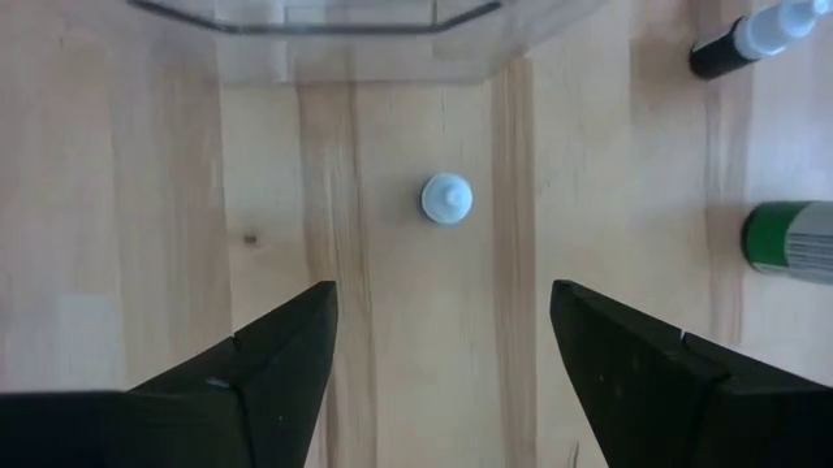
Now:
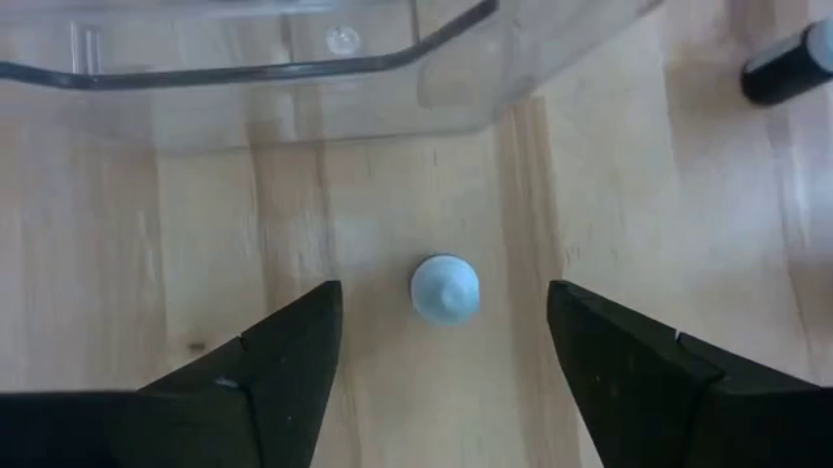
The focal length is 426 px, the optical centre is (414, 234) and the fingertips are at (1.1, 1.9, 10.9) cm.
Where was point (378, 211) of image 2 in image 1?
[396, 138]
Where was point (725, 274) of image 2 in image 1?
[658, 212]
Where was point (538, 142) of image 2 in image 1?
[524, 95]
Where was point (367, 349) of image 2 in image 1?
[382, 247]
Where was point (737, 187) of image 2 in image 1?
[675, 144]
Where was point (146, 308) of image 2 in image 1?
[209, 207]
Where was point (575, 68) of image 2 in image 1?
[559, 37]
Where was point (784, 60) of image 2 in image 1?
[718, 44]
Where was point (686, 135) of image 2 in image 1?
[642, 98]
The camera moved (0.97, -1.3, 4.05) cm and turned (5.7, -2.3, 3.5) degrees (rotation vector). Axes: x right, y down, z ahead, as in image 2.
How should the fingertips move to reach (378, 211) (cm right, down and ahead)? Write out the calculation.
Same point in image 1: (396, 138)
Lens distortion: small
With the camera's turn undone = (396, 138) rotated by (-5.7, 2.3, -3.5) degrees = (409, 182)
Parallax in x = 409 - 378 = 31 px
Pixels from centre = 409 - 414 = -5 px
Depth = (focal length × move right - pixels from centre × move ahead) / parallax = (426 × 0.97 - (-5) × 4.05) / 31 = (413.22 - (-20.25)) / 31 = 433.47 / 31 = 14.0 cm
Right of the camera = (x - centre x) × depth / focal length = (378 - 414) × 14.0 / 426 = -1.2 cm
Down from the camera = (y - centre y) × depth / focal length = (211 - 234) × 14.0 / 426 = -0.8 cm
Offset = (right, down, depth) - fingertips = (-1.2, -0.8, 14.0) - (1.1, 1.9, 10.9) = (-2.3, -2.7, 3.1) cm
Between the fingers? no
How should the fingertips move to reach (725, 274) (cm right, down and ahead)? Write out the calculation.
Same point in image 1: (658, 212)
Lens distortion: small
With the camera's turn undone = (658, 212) rotated by (-5.7, 2.3, -3.5) degrees = (680, 239)
Parallax in x = 680 - 725 = -45 px
Pixels from centre = 680 - 414 = 266 px
Depth = (focal length × move right - pixels from centre × move ahead) / parallax = (426 × 0.97 - 266 × 4.05) / (-45) = (413.22 - 1077.3) / (-45) = -664.08 / (-45) = 14.8 cm
Right of the camera ≈ 11.0 cm
Down from the camera ≈ 1.4 cm
Offset = (right, down, depth) - fingertips = (11.0, 1.4, 14.8) - (1.1, 1.9, 10.9) = (9.9, -0.5, 3.9) cm
Between the fingers? no
